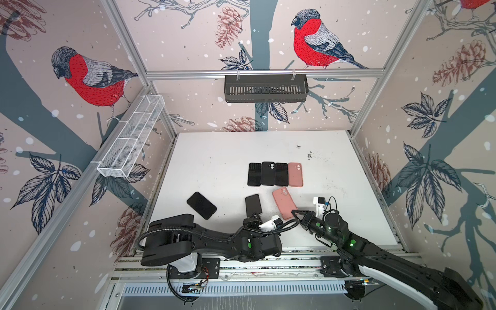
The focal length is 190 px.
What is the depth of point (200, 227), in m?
0.483
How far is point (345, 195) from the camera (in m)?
0.954
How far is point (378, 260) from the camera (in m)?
0.556
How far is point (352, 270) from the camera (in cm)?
65.1
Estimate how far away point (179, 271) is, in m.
0.609
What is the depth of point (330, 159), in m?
1.113
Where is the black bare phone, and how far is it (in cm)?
(281, 169), 106.4 cm
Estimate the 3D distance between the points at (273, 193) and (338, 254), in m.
0.354
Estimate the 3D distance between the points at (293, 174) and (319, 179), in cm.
14.0
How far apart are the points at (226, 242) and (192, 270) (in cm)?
19.7
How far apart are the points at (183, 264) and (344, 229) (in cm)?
52.2
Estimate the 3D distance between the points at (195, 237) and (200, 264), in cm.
27.2
